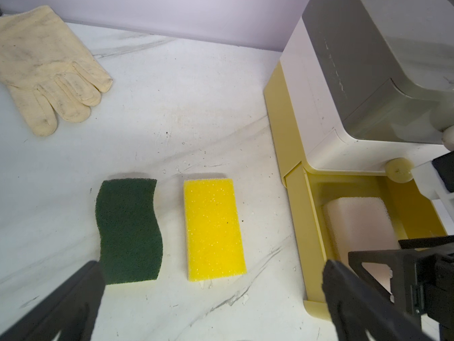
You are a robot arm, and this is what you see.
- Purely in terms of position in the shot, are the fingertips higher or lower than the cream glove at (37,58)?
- In the shot, the fingertips appear lower than the cream glove at (37,58).
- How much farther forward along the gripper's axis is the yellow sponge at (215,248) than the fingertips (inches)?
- The yellow sponge at (215,248) is 5.1 inches ahead.
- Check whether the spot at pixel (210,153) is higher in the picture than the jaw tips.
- Yes.
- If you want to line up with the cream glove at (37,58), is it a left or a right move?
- Left, no doubt.
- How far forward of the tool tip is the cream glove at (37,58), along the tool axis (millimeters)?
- That'd be 323 millimeters.
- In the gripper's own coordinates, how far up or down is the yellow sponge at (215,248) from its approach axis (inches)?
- Shift 5.6 inches down.
